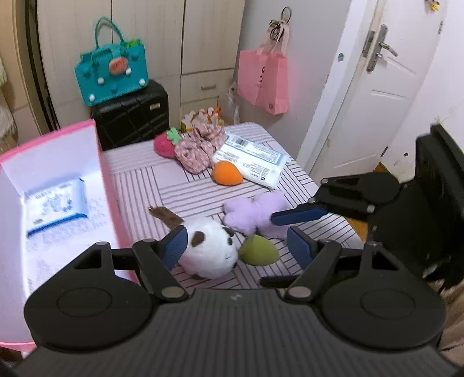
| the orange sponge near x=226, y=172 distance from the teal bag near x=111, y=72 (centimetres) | 69.2 |
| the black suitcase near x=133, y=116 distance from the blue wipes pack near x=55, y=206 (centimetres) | 66.8 |
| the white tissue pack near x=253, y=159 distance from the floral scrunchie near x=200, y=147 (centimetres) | 10.0 |
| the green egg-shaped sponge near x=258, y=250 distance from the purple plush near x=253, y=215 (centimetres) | 5.5 |
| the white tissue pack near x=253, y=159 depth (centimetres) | 40.5 |
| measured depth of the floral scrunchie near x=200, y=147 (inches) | 15.3 |
